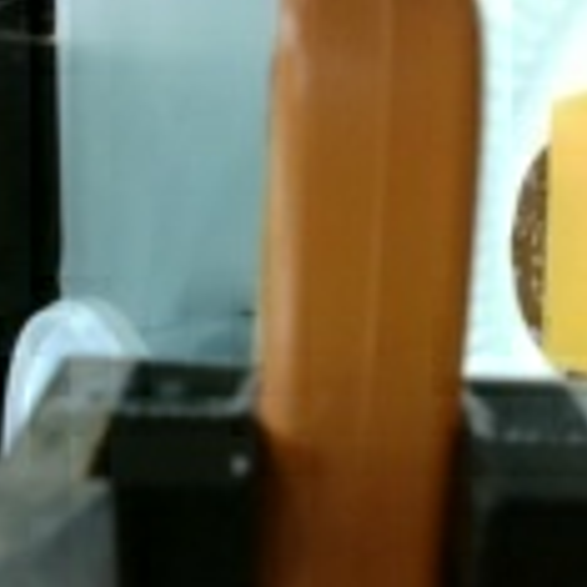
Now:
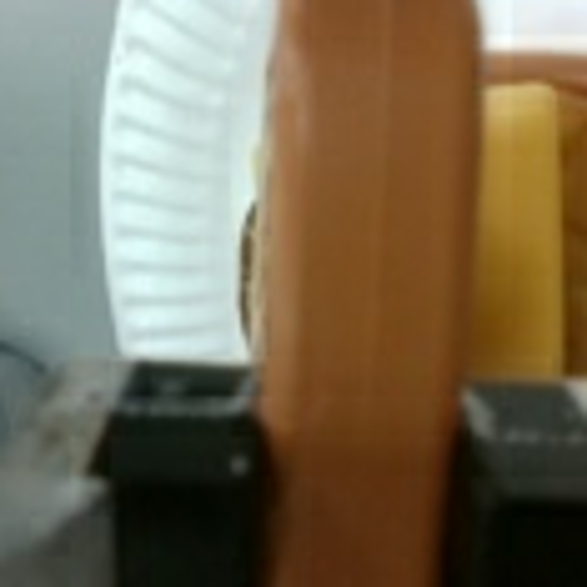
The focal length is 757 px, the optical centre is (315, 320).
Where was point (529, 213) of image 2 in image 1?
out of view
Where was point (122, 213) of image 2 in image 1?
hidden
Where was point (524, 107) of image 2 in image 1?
out of view
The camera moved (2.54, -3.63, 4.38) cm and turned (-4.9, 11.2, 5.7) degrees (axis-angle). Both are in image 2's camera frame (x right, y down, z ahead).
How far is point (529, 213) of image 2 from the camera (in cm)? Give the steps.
Same point in image 1: out of view, so can't triangulate
Estimated depth ≈ 9.9 cm
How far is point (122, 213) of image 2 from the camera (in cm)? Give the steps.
Same point in image 1: hidden, so can't triangulate
Estimated depth ≈ 18.9 cm
